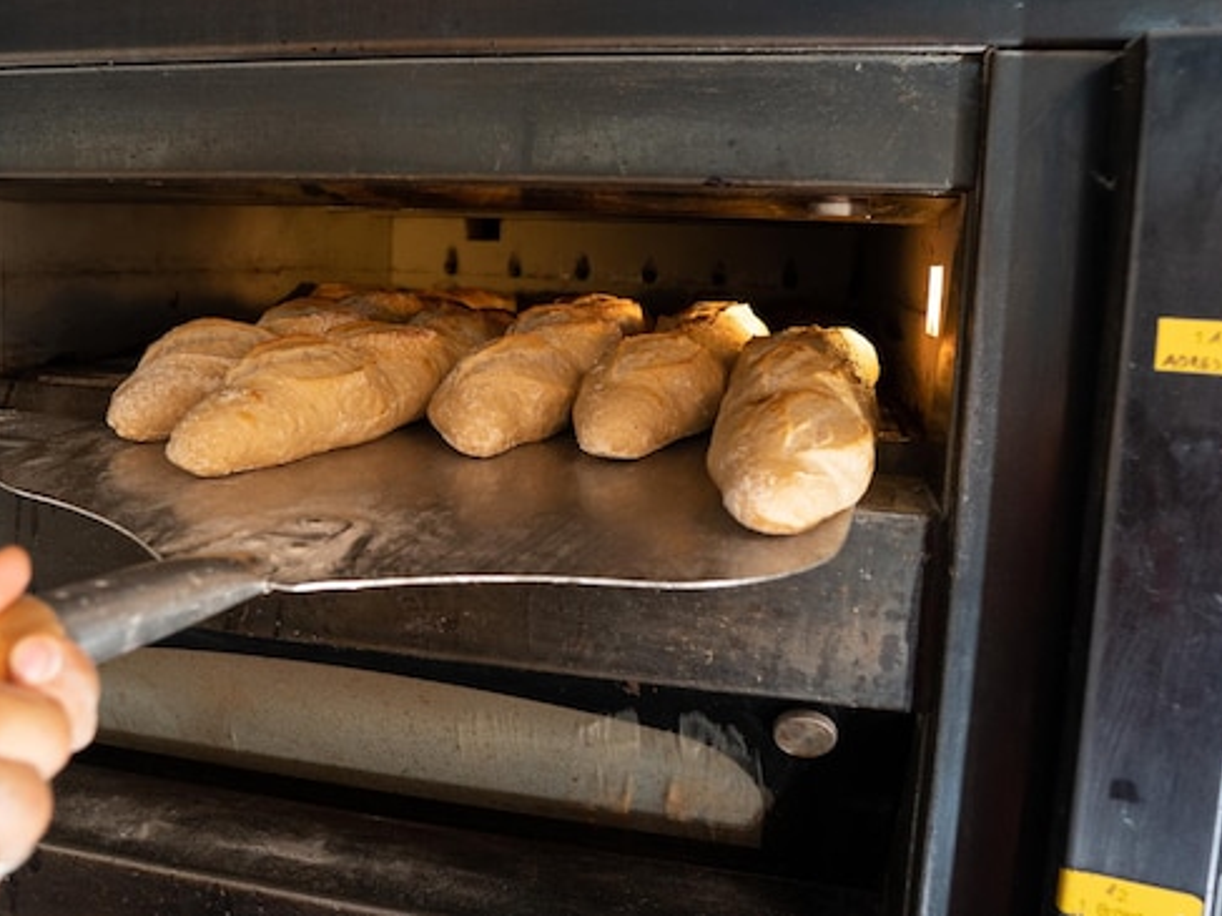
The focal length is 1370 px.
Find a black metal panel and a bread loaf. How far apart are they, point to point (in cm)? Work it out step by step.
Black metal panel: pixel (427, 124), depth ≈ 73.3 cm
Bread loaf: pixel (324, 392), depth ≈ 78.8 cm
Difference across the image ≈ 15.7 cm
Depth difference = 78.8 - 73.3 = 5.5 cm
Total distance = √(difference across the image² + depth difference²) = √(15.7² + 5.5²) = 16.6 cm
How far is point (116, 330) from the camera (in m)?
1.054
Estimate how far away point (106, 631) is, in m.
0.484
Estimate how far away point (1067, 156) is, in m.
0.651
